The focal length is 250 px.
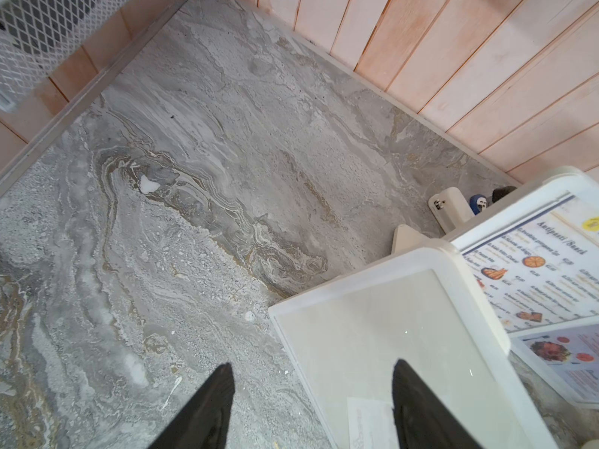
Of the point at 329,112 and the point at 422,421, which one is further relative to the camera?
the point at 329,112

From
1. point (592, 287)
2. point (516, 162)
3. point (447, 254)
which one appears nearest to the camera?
point (447, 254)

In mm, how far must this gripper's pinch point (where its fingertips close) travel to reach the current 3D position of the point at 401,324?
68

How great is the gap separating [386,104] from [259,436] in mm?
455

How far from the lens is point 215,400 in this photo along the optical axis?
0.078 m

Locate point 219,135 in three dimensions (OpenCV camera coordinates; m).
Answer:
(-0.100, -0.106, 0.328)

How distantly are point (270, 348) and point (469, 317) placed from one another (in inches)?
8.63

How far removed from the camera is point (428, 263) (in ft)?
0.373

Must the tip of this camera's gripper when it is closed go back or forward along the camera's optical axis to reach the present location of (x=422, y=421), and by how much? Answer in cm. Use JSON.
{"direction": "back", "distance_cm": 2.8}

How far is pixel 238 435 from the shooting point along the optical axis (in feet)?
0.818

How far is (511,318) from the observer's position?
0.260m

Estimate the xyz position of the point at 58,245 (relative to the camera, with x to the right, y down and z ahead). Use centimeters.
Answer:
(-23.6, 2.0, 26.0)

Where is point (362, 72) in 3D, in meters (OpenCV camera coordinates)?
(0.104, -0.233, 0.412)

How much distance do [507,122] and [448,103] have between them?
99 mm

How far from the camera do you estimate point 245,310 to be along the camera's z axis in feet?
0.922

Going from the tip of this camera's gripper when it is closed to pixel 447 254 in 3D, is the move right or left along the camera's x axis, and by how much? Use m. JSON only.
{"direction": "right", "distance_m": 0.060}

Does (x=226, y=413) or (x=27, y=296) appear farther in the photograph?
(x=27, y=296)

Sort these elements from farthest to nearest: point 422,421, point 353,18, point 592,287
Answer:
point 353,18 → point 592,287 → point 422,421

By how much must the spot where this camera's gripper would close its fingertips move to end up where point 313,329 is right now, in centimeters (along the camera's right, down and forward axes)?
(0.7, 3.3, 12.1)

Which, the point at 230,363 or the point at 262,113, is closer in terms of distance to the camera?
the point at 230,363

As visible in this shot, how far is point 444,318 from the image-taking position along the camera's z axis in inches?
4.60

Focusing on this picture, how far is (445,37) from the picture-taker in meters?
0.332

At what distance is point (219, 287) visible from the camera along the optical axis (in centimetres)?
28.1

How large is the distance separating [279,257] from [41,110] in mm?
296

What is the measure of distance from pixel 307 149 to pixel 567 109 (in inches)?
14.78

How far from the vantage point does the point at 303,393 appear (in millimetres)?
271

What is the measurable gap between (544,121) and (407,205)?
0.245 m
